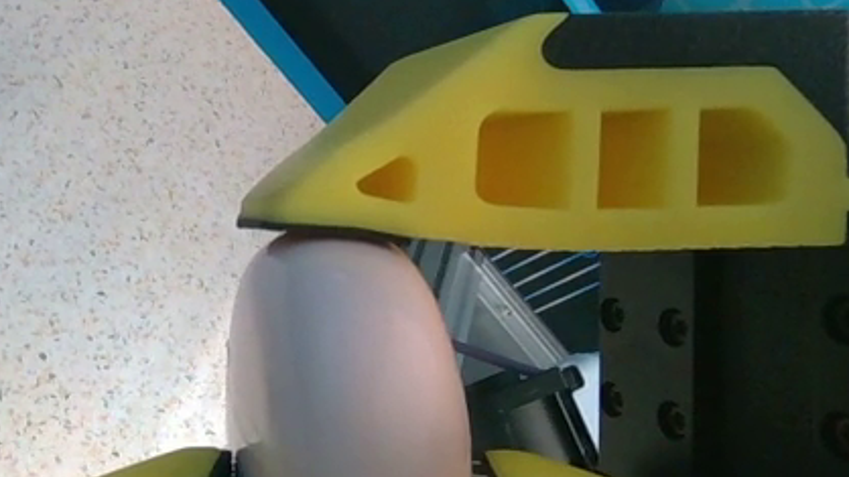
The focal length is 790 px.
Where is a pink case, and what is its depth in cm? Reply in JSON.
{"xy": [344, 447], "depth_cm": 7.1}
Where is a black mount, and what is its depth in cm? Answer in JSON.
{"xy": [831, 364], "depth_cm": 10.9}
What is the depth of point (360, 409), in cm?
7.2
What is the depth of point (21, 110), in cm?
42.7
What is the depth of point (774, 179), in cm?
8.6
